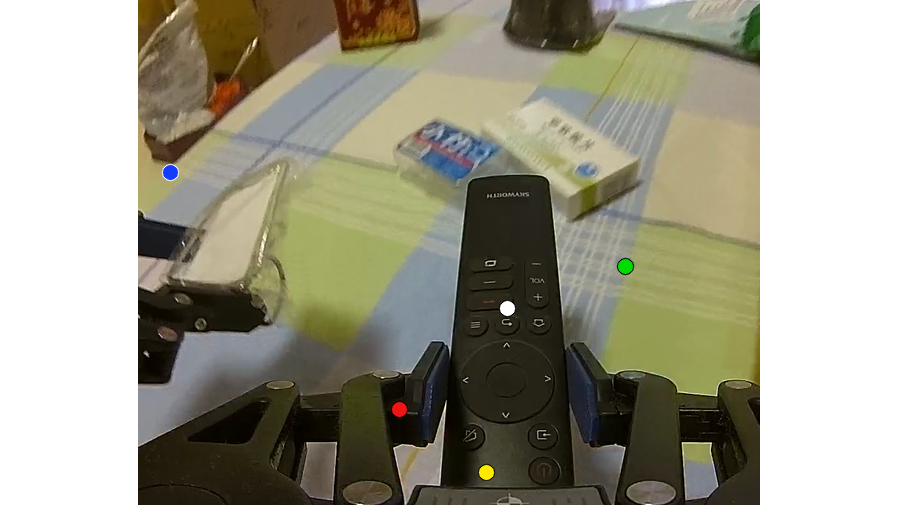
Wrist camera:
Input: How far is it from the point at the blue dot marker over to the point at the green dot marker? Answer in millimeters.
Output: 472 millimeters
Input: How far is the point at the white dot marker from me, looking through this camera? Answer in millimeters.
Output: 155 millimeters
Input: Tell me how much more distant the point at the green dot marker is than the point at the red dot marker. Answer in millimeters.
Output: 205 millimeters
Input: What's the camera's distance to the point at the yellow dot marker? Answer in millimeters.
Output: 113 millimeters
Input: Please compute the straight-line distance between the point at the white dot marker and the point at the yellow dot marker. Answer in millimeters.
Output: 57 millimeters
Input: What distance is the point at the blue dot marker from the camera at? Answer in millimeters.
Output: 473 millimeters
